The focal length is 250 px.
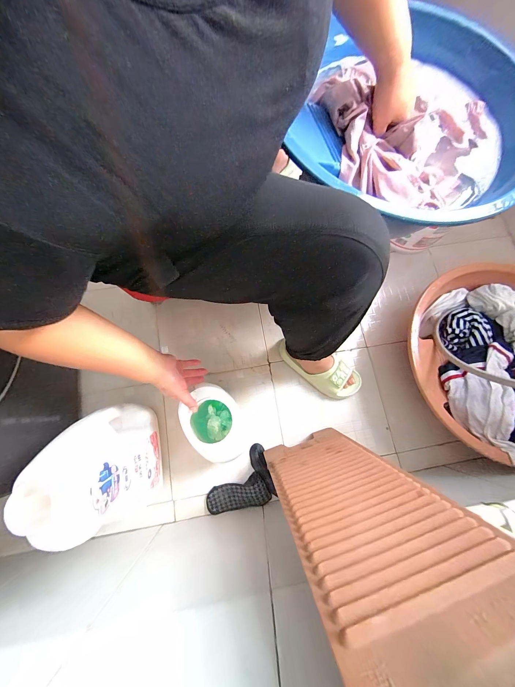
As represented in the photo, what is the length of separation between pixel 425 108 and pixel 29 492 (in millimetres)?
941

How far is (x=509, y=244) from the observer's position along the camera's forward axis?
2.877 feet

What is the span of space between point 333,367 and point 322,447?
0.680 ft

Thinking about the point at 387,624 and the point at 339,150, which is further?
the point at 339,150

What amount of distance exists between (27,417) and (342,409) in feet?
2.414

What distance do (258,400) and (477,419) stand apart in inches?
20.26

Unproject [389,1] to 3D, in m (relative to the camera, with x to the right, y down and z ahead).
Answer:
(0.177, -0.460, 0.336)

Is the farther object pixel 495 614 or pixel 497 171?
pixel 497 171

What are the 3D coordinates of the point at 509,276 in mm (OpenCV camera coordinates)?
(813, -217, 806)

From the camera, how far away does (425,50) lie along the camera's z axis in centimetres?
50.9

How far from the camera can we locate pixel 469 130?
490 mm

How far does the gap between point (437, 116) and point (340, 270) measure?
510mm

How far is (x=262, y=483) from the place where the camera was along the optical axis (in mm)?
625

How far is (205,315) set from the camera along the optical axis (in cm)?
75.1

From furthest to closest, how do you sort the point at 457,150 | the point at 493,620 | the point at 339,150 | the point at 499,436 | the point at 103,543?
1. the point at 103,543
2. the point at 499,436
3. the point at 457,150
4. the point at 339,150
5. the point at 493,620

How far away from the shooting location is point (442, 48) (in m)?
0.503

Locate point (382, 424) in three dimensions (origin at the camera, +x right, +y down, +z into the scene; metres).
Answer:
(0.356, 0.230, 0.711)

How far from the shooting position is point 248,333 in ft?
2.446

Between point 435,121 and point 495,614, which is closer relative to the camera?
point 495,614

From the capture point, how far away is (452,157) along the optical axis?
0.483m

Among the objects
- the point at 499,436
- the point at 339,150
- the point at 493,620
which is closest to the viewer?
the point at 493,620

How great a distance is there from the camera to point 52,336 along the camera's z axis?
31.4 cm

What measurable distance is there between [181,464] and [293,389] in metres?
0.357
